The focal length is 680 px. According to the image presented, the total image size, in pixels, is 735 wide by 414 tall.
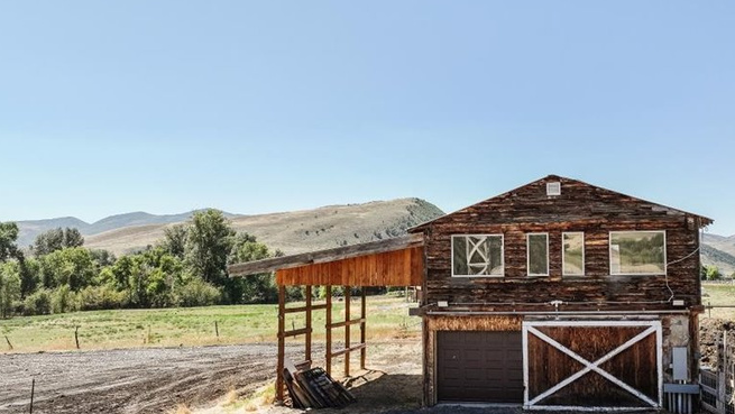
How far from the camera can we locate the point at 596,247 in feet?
71.2

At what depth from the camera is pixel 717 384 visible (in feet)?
63.1

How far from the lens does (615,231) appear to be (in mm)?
21556

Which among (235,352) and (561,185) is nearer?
(561,185)

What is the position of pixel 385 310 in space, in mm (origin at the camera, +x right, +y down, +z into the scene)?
(1948, 10695, 70766)

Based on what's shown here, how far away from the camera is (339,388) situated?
24091 mm

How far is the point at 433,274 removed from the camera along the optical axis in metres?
23.1

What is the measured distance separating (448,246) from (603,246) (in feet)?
16.8

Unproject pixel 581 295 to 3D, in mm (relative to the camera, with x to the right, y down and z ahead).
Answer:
(6970, 2896, 21706)

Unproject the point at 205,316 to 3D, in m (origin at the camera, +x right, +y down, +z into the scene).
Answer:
(-16.63, 11.48, 73.05)

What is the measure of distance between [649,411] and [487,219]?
7854 mm

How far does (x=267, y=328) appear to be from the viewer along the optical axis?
58211 millimetres

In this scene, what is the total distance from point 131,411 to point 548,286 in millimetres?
14866

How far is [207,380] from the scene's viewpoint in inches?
1185

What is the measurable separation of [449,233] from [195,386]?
1300cm

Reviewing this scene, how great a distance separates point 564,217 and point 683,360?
577 cm

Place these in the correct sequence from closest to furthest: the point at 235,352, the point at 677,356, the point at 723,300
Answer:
the point at 677,356 < the point at 235,352 < the point at 723,300

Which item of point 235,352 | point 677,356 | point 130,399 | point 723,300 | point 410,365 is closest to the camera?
point 677,356

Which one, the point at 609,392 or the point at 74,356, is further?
the point at 74,356

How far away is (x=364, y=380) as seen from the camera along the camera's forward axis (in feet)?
94.8

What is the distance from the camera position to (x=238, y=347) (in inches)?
1727

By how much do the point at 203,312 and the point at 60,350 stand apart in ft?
119

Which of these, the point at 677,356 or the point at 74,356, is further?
the point at 74,356
